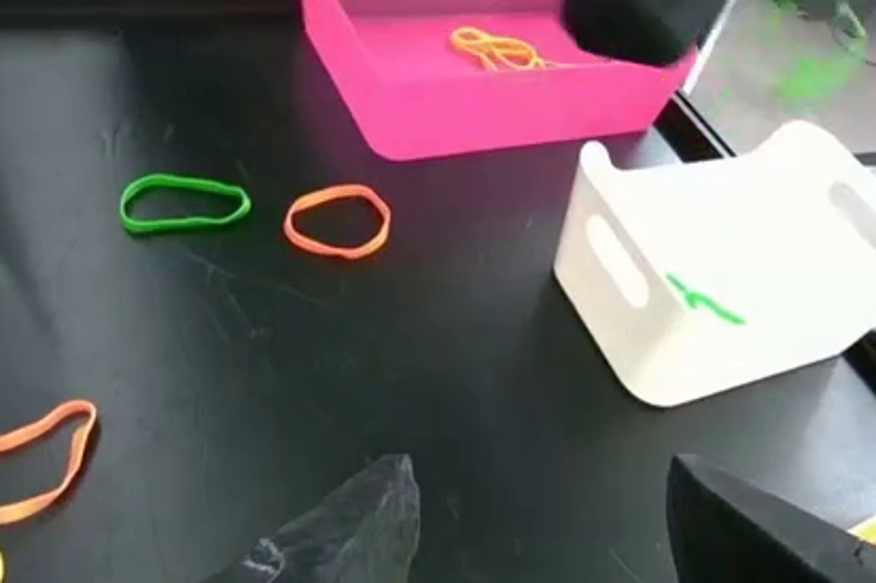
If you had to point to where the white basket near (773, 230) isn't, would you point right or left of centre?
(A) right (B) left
B
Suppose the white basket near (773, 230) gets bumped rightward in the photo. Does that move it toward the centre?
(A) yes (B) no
B
